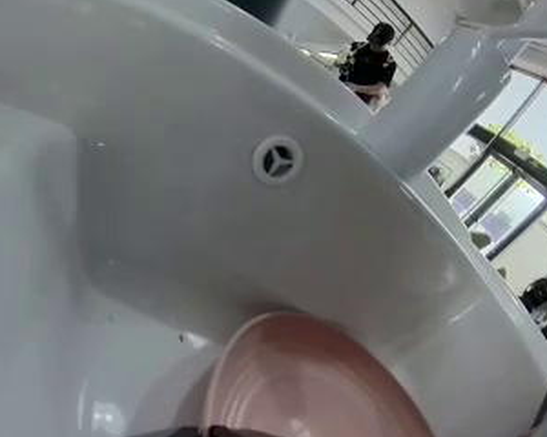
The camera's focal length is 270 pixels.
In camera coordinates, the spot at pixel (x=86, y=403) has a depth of 3.5 inches.
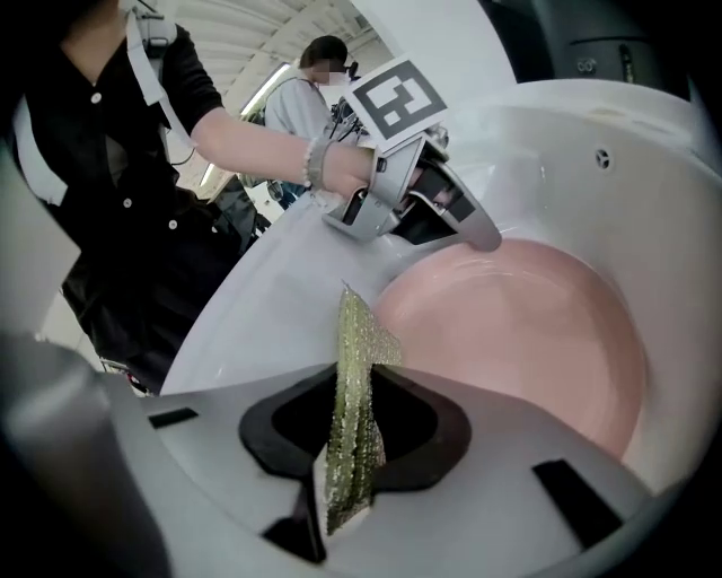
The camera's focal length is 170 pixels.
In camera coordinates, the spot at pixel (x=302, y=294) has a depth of 5.7 inches.
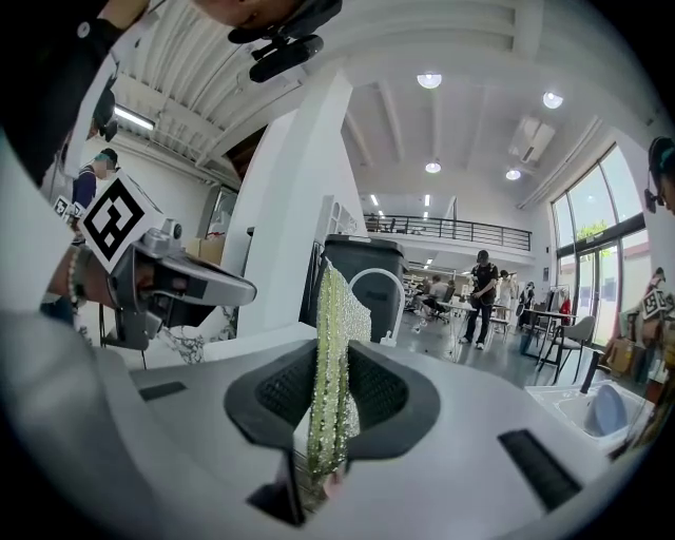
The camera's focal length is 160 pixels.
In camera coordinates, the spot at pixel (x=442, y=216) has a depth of 205.8 inches.
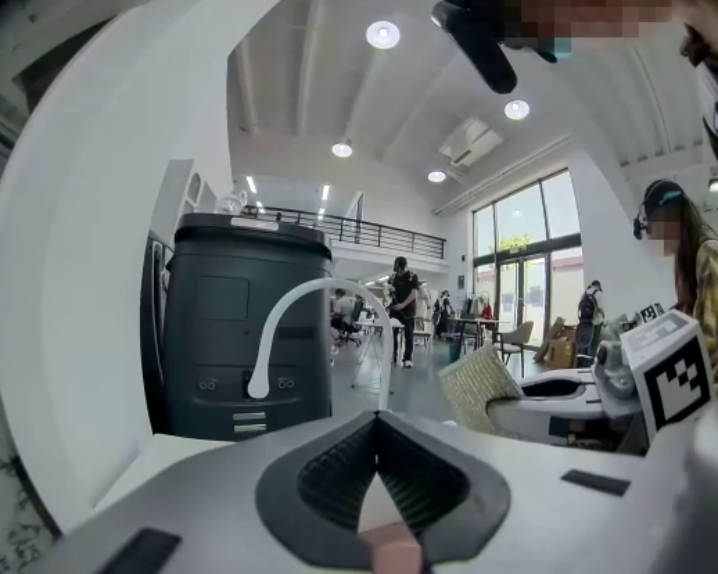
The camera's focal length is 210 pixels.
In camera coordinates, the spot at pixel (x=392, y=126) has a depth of 175.7 inches.
